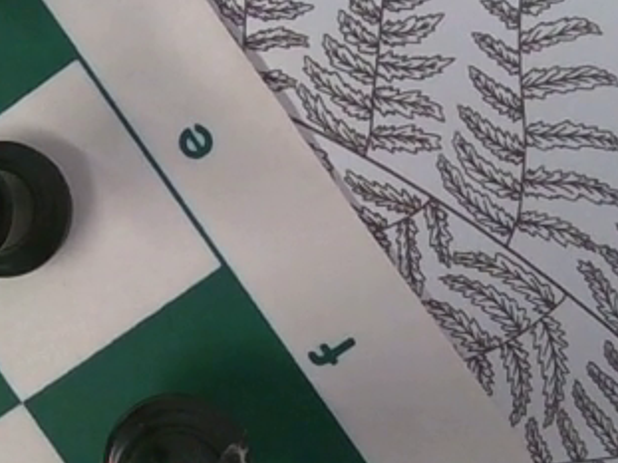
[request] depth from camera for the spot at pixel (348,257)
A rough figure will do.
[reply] about 13 cm
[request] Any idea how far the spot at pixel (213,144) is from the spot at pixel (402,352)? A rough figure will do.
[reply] about 4 cm
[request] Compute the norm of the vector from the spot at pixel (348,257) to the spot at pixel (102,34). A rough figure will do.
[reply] about 5 cm
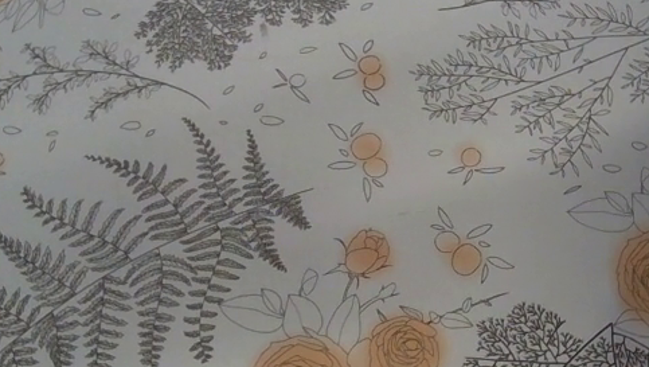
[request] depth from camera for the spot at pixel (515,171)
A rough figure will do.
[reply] about 23 cm
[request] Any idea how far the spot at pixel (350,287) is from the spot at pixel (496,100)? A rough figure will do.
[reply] about 10 cm
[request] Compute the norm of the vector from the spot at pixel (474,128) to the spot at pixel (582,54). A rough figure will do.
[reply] about 6 cm
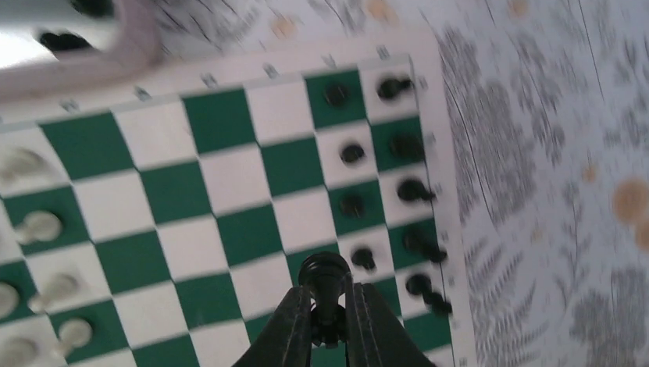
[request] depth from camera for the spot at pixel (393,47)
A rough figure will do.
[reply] about 22 cm
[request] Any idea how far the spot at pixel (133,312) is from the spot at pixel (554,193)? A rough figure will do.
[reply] about 32 cm
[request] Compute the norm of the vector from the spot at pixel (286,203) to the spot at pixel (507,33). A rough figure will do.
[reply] about 20 cm
